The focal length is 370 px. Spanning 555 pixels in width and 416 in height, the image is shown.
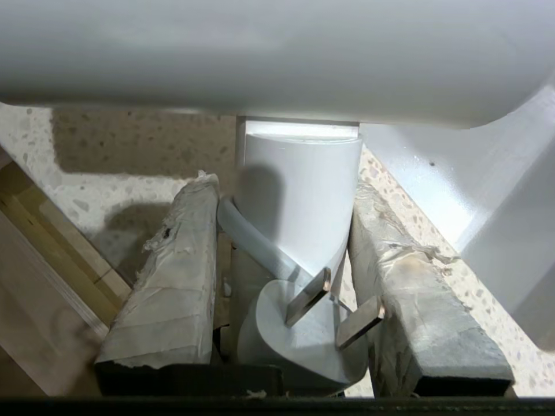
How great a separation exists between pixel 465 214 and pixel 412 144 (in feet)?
0.256

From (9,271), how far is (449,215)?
0.662 meters

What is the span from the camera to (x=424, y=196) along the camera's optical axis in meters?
0.340

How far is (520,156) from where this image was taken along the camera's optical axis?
0.370m

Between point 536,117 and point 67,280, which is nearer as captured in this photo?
point 536,117

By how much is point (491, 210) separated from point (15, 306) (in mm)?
696

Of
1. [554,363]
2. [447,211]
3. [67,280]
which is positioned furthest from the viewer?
[67,280]

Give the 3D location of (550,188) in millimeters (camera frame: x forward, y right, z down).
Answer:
(321, 224, -16)

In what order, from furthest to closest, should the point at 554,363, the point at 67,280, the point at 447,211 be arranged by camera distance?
1. the point at 67,280
2. the point at 447,211
3. the point at 554,363

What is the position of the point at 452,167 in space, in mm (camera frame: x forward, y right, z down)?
(355, 160, -38)

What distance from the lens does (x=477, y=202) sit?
34.9 cm

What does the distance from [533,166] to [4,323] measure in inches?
30.01

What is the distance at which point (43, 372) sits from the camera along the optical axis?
591mm

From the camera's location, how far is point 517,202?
13.22 inches

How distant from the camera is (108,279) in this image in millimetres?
653

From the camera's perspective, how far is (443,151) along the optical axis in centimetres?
35.6

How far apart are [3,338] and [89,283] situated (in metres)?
0.159

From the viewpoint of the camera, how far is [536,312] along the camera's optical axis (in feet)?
0.764

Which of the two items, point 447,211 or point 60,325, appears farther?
point 60,325

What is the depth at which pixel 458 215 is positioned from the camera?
343mm

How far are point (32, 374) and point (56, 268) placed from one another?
7.26 inches

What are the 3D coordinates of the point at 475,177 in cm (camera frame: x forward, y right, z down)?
(35.7, 18.2, -2.8)
